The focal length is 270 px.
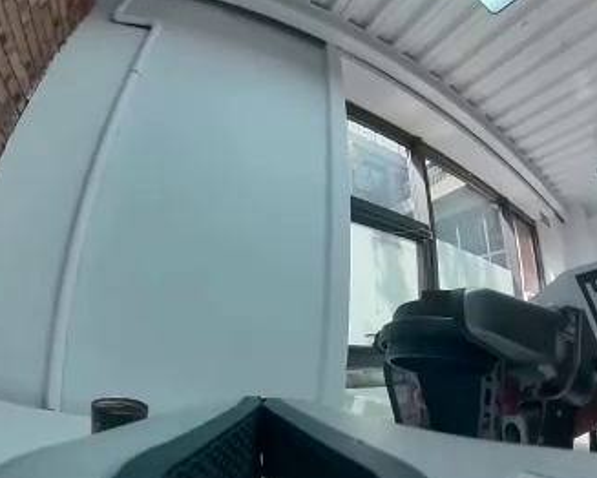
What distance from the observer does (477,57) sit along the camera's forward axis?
1.708 meters

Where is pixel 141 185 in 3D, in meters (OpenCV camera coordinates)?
(-0.521, -0.193, 0.831)

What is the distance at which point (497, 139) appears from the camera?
220.0 centimetres

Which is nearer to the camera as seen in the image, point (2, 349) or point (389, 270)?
point (2, 349)

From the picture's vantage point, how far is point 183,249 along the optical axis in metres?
0.840

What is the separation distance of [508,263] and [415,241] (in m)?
1.636

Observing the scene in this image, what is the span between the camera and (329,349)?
0.964 meters

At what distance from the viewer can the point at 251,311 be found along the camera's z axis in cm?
88.9

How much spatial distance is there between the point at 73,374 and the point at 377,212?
1.665m

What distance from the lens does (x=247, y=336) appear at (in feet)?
2.815

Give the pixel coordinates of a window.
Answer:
[389,261]

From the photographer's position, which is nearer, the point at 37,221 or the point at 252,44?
the point at 37,221

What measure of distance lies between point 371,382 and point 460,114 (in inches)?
80.27

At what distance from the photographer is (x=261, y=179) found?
105.7 centimetres

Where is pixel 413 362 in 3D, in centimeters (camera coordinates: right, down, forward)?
(8.4, 8.5, 18.1)

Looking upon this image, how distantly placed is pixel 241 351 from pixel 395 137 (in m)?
1.926

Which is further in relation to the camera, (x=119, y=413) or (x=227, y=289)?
(x=227, y=289)

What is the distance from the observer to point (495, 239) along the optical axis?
8.539 ft
